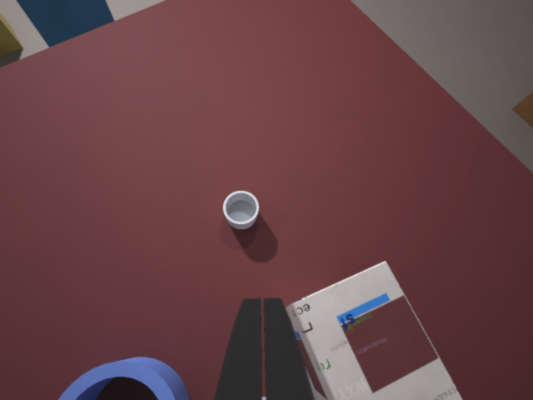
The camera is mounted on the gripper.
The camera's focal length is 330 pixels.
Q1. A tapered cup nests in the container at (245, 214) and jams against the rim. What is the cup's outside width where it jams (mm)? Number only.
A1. 31

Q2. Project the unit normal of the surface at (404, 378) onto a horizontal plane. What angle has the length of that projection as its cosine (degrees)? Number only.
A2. 90

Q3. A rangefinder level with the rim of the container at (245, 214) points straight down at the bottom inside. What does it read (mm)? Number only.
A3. 18

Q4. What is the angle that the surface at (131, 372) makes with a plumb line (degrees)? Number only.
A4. 90

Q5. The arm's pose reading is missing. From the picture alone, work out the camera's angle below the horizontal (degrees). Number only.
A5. 68

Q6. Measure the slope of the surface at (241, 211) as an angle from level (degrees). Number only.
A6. 0

